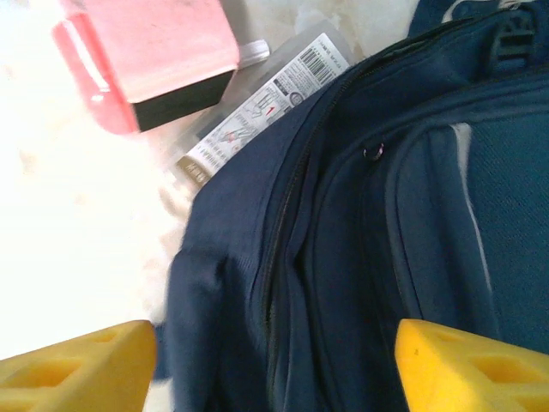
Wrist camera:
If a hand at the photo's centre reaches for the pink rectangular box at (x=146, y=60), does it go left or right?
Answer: left
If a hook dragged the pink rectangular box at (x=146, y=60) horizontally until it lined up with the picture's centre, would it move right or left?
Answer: right
